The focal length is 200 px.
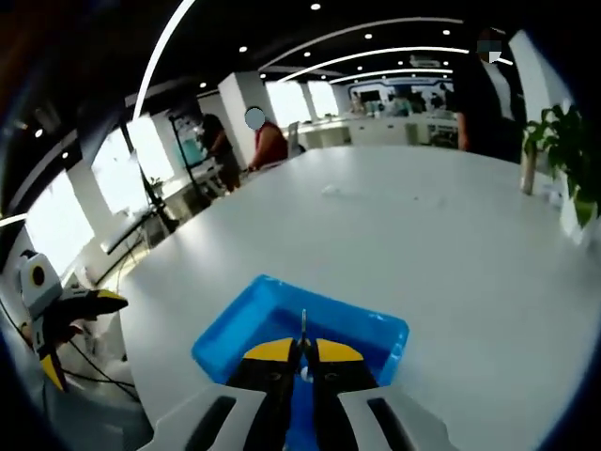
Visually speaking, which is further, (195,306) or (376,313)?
(195,306)

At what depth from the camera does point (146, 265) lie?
47.5 cm

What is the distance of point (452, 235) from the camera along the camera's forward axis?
25.7 cm

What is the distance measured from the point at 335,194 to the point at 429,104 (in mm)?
5299

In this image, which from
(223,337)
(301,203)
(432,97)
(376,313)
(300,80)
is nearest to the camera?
(376,313)

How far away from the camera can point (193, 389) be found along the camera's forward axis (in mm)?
163

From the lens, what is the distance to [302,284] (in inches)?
10.67

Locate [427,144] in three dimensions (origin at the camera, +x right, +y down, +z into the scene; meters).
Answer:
(2.603, -2.035, 3.172)

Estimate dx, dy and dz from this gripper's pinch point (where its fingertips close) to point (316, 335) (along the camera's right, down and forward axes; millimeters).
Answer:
(11, 38, 70)

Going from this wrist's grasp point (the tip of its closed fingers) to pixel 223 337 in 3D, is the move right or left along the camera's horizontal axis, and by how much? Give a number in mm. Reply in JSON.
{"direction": "left", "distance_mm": 89}

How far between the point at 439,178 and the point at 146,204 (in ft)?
3.153

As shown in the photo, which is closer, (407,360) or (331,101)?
(407,360)

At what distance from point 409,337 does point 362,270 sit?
0.382ft

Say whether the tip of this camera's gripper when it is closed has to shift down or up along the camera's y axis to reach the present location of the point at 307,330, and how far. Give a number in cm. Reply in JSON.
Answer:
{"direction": "down", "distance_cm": 3.6}

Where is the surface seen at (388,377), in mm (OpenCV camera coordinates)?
(58, 91, 102)

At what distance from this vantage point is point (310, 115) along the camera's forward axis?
5053 mm

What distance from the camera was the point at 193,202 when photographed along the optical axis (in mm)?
2445

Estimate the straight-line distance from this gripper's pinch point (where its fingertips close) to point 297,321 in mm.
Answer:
98

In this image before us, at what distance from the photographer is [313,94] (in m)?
4.833

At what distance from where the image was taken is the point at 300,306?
0.672 feet

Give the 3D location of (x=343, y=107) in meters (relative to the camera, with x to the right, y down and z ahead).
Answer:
(1.312, -4.342, 5.268)

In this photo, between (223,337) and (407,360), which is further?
(223,337)

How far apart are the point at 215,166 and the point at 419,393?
2476 mm

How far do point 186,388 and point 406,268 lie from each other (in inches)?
12.86

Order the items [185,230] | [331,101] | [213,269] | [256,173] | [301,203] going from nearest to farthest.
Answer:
1. [213,269]
2. [301,203]
3. [185,230]
4. [256,173]
5. [331,101]

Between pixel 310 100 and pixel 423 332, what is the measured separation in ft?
21.043

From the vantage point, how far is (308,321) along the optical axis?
21.1cm
